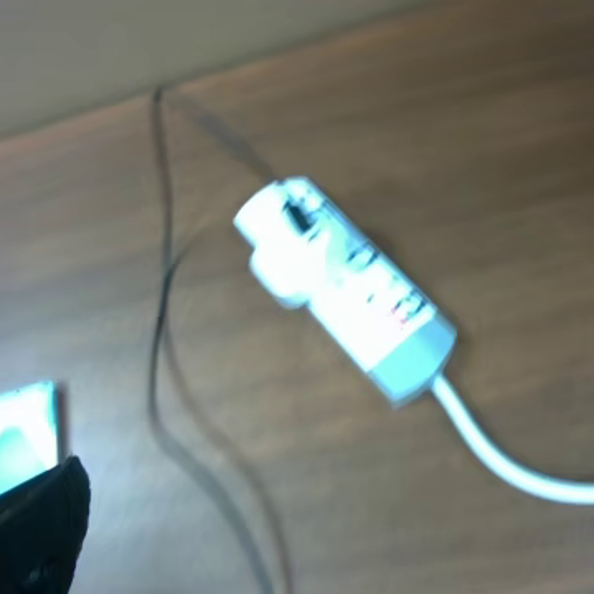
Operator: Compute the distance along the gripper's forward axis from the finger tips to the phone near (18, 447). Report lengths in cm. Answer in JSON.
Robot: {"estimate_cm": 25.3}
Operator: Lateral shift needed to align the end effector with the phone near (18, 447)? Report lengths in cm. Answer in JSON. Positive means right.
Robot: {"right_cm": -25.6}
